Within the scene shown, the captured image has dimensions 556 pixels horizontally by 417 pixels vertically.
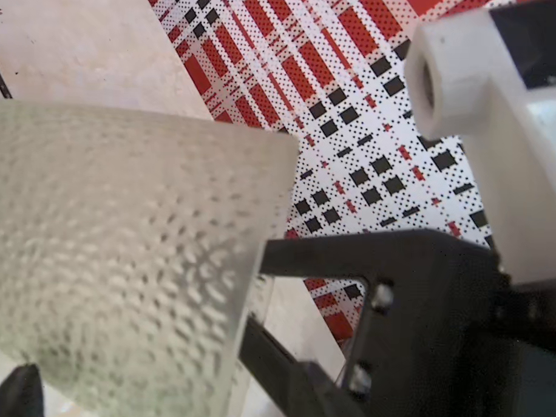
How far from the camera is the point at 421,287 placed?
4.99 inches

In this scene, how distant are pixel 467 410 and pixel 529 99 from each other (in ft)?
0.261

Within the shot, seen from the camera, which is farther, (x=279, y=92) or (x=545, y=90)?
(x=279, y=92)

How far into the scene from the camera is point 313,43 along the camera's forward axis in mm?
621

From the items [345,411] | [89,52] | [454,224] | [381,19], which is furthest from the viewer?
[454,224]

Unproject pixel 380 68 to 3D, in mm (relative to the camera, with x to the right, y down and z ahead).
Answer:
(132, -181, 600)

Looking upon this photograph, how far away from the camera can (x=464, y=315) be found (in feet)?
0.415

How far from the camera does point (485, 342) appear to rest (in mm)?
120

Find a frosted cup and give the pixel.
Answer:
[79,235]

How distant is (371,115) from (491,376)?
540 mm

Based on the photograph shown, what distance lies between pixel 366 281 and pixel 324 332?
0.536 metres

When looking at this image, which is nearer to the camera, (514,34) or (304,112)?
(514,34)

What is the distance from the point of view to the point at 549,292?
0.382ft

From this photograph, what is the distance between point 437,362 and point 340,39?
0.552 meters

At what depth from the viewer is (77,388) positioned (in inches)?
3.83

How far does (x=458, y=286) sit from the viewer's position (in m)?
0.127

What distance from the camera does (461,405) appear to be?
0.399 ft

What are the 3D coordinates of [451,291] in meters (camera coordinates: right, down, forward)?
(0.042, 0.019, 0.126)
